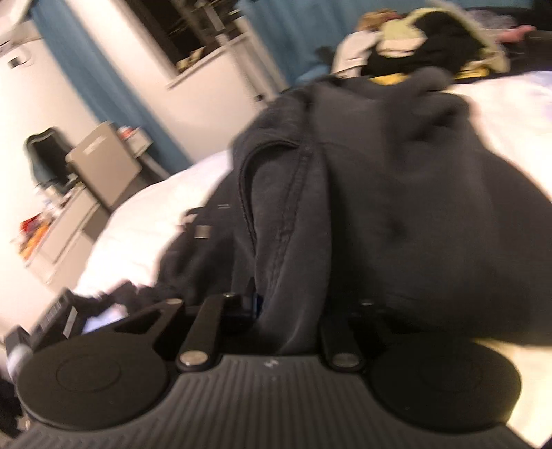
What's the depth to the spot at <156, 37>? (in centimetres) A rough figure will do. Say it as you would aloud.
one hundred twenty-three centimetres
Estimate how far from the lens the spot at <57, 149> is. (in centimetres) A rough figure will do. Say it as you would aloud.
one hundred twenty centimetres
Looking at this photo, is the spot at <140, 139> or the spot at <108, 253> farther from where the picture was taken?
the spot at <140, 139>
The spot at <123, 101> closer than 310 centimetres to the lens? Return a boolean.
true
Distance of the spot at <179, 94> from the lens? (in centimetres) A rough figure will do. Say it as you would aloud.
one hundred forty-five centimetres
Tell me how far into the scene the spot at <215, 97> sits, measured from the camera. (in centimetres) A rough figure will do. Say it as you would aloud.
one hundred forty-three centimetres
